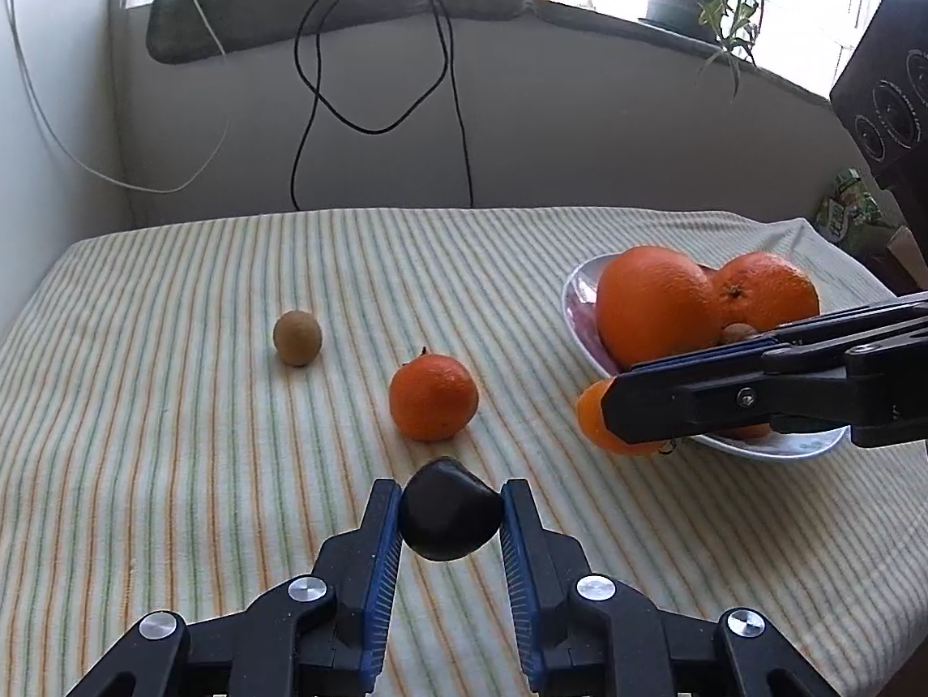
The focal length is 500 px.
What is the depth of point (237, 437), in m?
0.19
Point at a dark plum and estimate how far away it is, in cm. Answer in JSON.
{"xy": [448, 510], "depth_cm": 10.6}
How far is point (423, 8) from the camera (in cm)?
42.7
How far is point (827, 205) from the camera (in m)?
0.74
